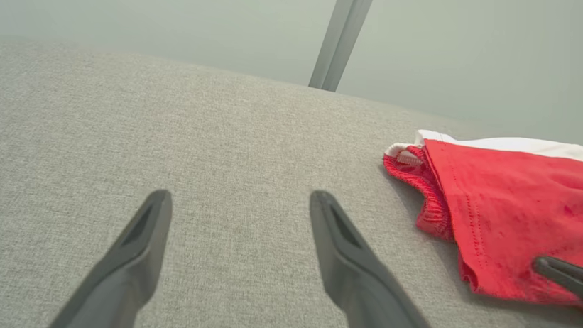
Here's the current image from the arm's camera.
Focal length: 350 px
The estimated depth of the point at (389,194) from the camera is 299 mm.
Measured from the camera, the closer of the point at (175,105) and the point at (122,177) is the point at (122,177).
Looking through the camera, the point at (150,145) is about 262 mm away.
